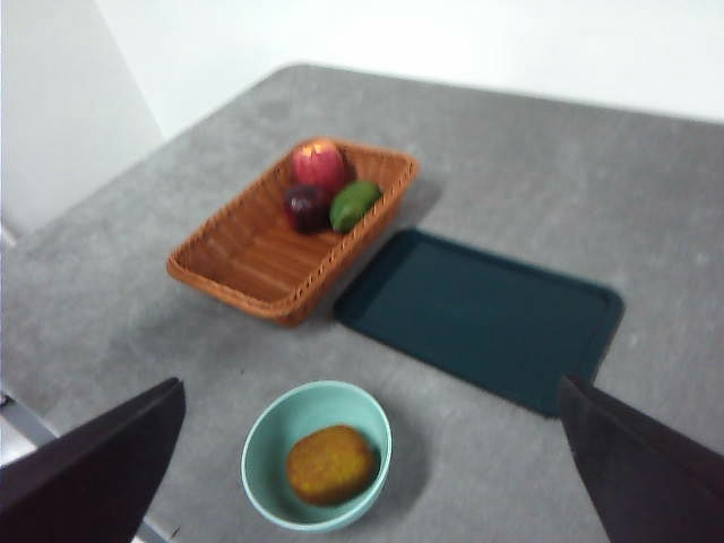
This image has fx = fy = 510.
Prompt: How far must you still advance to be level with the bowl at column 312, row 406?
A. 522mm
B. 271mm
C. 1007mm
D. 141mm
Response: B.

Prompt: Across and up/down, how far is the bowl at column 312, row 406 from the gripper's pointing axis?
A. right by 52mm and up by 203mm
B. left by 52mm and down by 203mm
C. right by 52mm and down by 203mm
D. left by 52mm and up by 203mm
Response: B.

